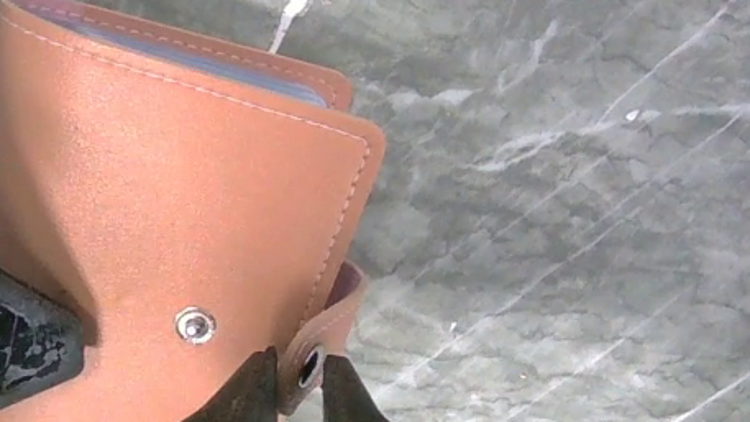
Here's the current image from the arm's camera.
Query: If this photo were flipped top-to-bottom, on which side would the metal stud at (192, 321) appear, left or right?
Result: left
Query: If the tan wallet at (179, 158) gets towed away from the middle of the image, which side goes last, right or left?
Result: right
